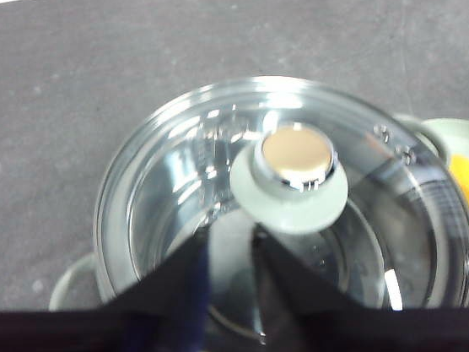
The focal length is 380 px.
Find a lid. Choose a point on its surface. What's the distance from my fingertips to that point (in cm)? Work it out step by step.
Where the fingertips would meet: pixel (231, 235), depth: about 13.3 cm
Lid: pixel (392, 240), depth: about 31.2 cm
Forward = object depth - fingertip depth = 31.2 - 13.3 = 17.9 cm
Right of the fingertips: about 13.1 cm
Down from the fingertips: about 3.9 cm
Distance = sqrt(forward^2 + right^2 + down^2) = sqrt(17.9^2 + 13.1^2 + 3.9^2) = 22.5 cm
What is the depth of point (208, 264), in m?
0.124
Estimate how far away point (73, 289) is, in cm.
35.0
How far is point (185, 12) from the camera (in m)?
0.631
